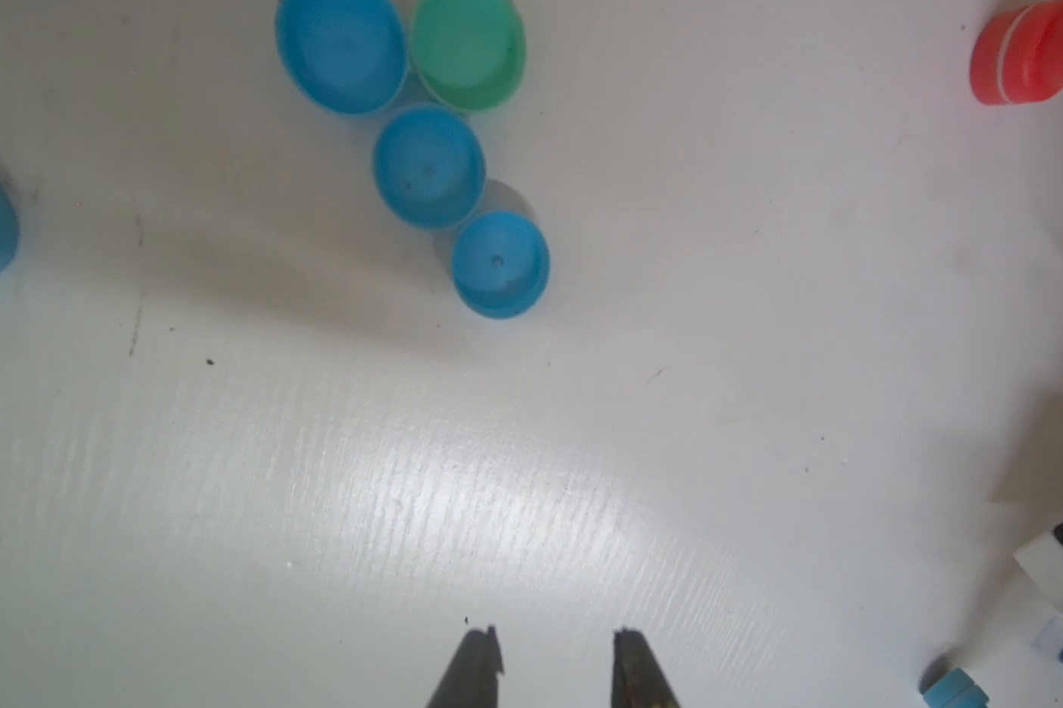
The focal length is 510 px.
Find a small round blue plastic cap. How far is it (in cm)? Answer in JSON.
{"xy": [337, 19], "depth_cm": 10.9}
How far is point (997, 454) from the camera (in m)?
0.234
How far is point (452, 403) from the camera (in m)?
0.146
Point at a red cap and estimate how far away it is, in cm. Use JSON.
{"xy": [1055, 44], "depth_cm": 14.8}
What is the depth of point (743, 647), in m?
0.219
